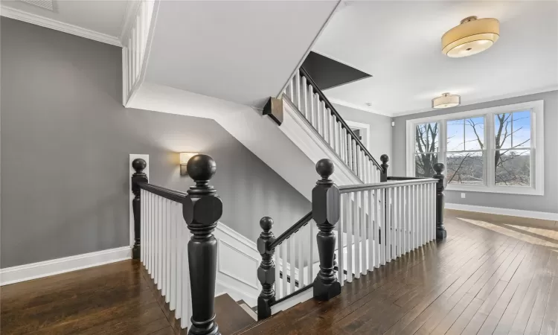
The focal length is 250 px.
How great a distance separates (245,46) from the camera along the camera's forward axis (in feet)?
6.86

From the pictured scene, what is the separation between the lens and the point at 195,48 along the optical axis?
200 centimetres

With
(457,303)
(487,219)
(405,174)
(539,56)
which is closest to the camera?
(457,303)

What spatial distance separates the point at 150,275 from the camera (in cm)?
234

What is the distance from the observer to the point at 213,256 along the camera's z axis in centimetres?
122

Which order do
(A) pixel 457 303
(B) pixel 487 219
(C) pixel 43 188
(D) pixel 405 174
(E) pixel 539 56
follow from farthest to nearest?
(D) pixel 405 174 → (B) pixel 487 219 → (E) pixel 539 56 → (C) pixel 43 188 → (A) pixel 457 303

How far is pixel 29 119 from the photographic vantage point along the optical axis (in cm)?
243

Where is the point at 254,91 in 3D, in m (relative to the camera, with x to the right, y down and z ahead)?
(-0.26, -0.79, 2.60)

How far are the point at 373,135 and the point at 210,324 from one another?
6600 millimetres

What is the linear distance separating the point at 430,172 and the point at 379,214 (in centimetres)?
543

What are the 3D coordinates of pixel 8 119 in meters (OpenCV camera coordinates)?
(-2.53, -0.45, 2.33)

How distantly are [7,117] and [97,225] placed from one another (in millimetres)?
1294

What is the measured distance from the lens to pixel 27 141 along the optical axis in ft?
7.92

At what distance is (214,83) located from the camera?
2.42 meters

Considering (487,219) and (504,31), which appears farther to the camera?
(487,219)

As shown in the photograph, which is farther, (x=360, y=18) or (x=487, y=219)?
(x=487, y=219)

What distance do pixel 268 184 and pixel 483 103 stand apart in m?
5.52

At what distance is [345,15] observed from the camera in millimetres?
2508

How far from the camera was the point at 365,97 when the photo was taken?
5625mm

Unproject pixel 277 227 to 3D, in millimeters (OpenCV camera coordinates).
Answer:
(-20, 1065, 4441)

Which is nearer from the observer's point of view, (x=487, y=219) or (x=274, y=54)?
(x=274, y=54)

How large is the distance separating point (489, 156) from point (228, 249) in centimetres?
619

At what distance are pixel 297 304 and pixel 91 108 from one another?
287 cm
